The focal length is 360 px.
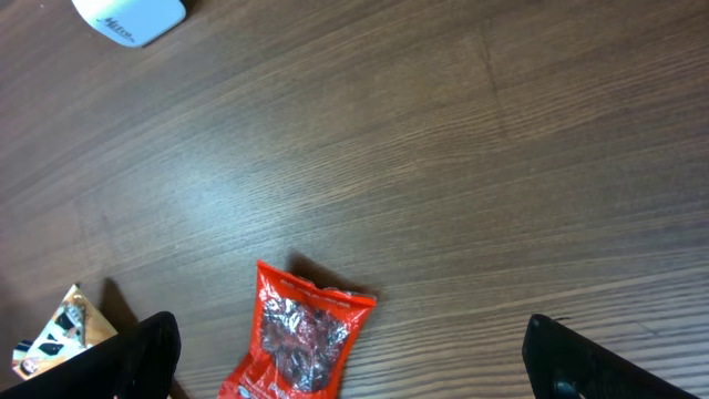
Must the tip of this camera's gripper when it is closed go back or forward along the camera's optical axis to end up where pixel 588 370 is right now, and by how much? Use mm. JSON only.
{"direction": "back", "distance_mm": 25}

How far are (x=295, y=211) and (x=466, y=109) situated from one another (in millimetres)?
179

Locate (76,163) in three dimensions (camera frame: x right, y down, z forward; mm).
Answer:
(-334, -43, 433)

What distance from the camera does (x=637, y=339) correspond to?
0.261 m

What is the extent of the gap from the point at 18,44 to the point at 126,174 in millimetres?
253

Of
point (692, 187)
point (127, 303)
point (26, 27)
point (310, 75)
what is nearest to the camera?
point (692, 187)

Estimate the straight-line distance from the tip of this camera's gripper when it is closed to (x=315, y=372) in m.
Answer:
0.247

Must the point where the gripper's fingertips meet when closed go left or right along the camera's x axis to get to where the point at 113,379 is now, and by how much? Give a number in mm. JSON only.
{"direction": "left", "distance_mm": 47}

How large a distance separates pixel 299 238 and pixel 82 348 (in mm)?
261

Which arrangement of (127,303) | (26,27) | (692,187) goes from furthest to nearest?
(26,27), (127,303), (692,187)

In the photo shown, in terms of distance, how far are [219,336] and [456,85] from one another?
334 millimetres

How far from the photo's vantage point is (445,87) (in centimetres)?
30.2

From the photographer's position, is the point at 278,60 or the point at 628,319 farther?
the point at 278,60

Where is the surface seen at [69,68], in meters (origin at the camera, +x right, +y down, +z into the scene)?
(-0.346, -0.160, 0.437)

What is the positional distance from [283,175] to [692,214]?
324 millimetres

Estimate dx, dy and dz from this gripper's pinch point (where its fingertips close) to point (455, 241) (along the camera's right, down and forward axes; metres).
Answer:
(0.088, 0.001, 0.205)

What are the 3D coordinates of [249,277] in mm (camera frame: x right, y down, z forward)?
(-102, 79, 360)

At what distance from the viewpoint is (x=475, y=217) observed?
29.5 centimetres

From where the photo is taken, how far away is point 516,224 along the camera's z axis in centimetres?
28.6

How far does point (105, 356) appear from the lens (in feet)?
0.224

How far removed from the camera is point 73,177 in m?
0.435

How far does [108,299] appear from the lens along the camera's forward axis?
0.418m

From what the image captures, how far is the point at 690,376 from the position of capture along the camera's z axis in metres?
0.251

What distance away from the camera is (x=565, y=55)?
0.903 ft

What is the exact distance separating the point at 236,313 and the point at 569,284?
11.95 inches

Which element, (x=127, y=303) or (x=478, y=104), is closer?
(x=478, y=104)

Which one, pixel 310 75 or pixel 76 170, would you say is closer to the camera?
pixel 310 75
